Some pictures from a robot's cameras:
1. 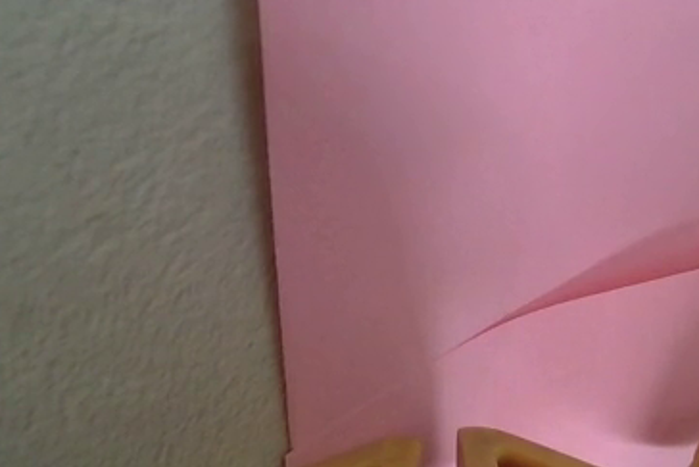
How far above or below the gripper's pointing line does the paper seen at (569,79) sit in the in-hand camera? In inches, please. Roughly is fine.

2 up

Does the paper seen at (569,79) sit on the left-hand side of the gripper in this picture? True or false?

false

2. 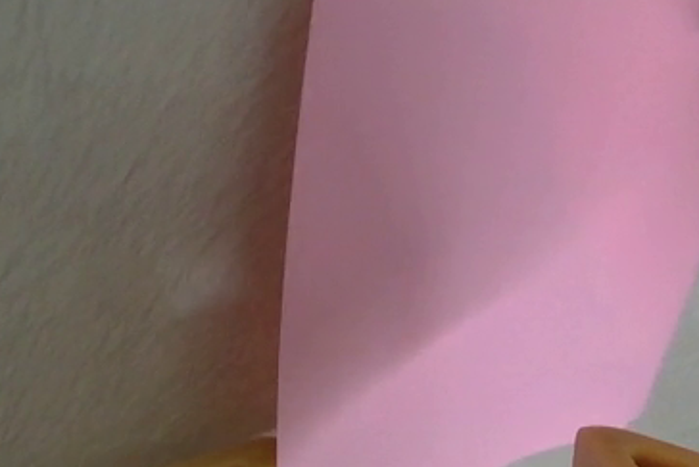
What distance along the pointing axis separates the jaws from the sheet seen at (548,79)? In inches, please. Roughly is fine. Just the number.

1

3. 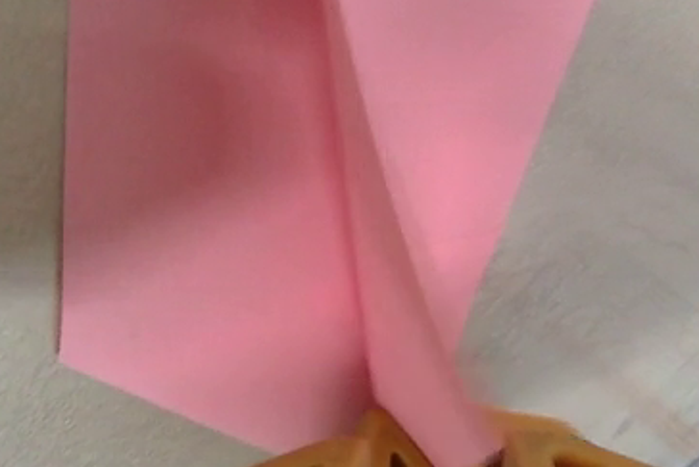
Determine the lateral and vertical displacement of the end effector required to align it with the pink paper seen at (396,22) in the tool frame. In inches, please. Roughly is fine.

0 to the left, 2 up

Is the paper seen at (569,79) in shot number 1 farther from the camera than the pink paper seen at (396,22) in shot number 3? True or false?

false

